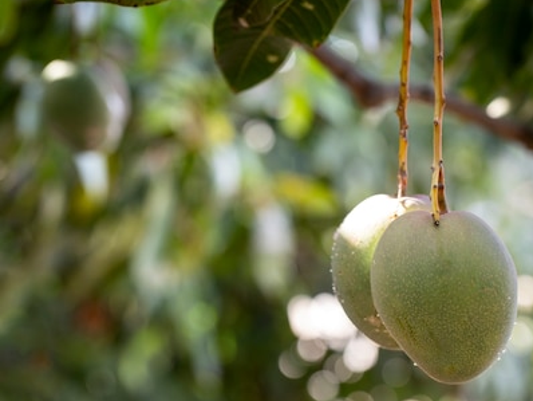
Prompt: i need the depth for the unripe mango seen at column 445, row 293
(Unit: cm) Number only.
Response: 81.1

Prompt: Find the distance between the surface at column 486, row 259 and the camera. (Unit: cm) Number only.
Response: 81.7

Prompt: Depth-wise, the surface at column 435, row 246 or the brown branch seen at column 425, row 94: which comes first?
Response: surface at column 435, row 246

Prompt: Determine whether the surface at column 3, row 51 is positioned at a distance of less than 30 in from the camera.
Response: no

